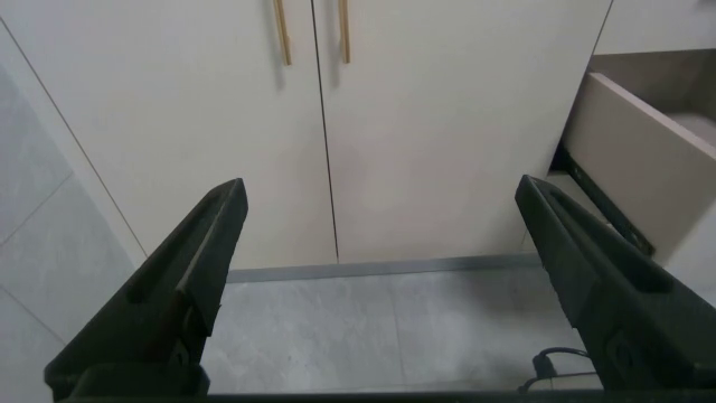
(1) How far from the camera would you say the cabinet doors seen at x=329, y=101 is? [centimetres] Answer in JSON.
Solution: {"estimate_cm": 56.5}
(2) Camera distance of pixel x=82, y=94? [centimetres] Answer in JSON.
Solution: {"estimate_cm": 52.8}
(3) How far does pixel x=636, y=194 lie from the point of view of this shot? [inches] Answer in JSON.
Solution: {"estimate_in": 19.5}
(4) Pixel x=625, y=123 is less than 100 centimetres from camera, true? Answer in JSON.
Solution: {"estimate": true}
